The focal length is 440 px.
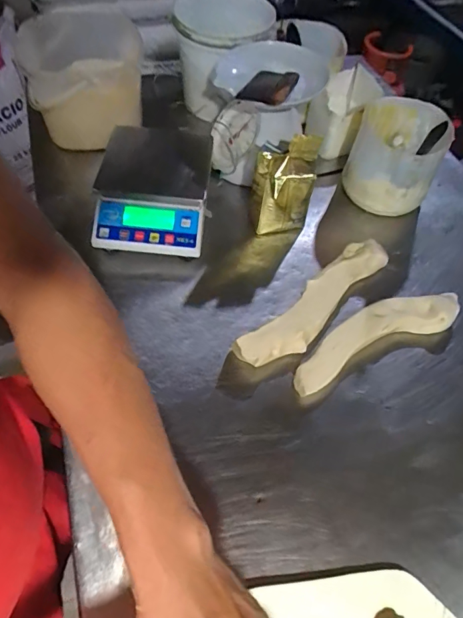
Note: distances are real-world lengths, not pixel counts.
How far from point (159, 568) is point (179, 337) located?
40.4cm

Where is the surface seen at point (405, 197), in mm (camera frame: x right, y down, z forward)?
(299, -190, 746)

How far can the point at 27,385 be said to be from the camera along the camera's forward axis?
54.4 cm

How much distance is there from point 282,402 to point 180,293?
23.6 cm

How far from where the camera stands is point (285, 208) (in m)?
0.756

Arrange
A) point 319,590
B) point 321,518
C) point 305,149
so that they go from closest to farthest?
point 319,590, point 321,518, point 305,149

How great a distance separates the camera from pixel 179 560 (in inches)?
10.73

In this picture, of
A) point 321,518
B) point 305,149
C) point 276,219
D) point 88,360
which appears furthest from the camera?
point 276,219

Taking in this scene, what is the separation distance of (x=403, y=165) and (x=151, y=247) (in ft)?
1.392

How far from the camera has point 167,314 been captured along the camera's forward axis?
673 millimetres

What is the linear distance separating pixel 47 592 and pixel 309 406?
41.3 cm

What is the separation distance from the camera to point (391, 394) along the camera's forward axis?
0.614 m

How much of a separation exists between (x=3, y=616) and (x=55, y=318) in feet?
0.785

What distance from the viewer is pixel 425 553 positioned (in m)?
0.498

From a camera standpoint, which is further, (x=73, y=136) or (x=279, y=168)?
(x=73, y=136)

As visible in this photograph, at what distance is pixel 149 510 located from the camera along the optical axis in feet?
0.918

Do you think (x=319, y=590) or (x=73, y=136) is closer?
(x=319, y=590)

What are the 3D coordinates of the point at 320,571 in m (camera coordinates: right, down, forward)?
(0.100, 0.293, 0.486)

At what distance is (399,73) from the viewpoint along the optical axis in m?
2.316

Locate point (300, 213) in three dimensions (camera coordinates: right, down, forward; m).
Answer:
(0.120, -0.166, 0.754)

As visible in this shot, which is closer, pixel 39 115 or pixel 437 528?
pixel 437 528

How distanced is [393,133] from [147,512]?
0.786 metres

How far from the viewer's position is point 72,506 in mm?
515
